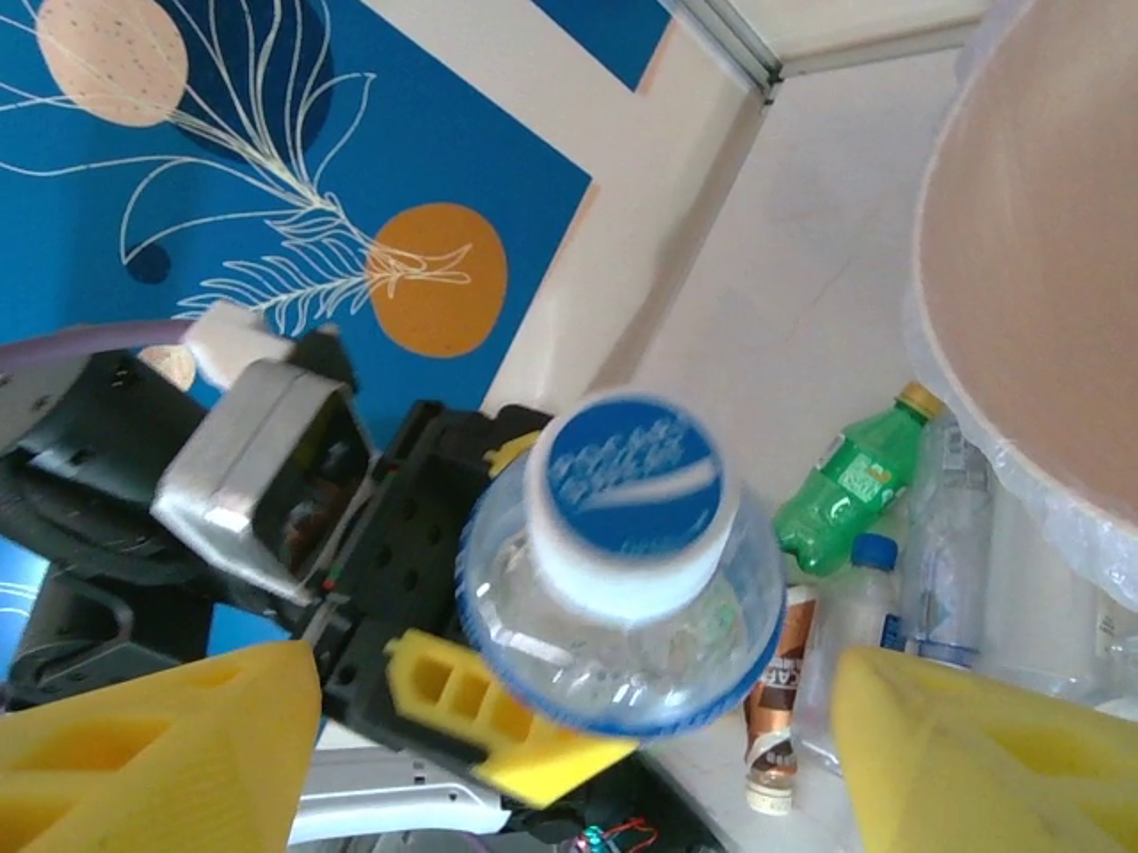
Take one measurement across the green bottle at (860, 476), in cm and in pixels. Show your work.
Actual size ≈ 5.7 cm
Edges: (829, 450), (892, 502)
Size in pixels = √((892 − 829)² + (502 − 450)²) = 82 px
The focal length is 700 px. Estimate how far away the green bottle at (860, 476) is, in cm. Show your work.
Distance = focal length × actual size / size in pixels = 700 × 5.7 / 82 = 48.7 cm
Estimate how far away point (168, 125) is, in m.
0.578
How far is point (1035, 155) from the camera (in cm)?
26.5
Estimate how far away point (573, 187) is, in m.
0.786
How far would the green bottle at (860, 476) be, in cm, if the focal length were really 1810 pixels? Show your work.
Distance = focal length × actual size / size in pixels = 1810 × 5.7 / 82 = 125.8 cm
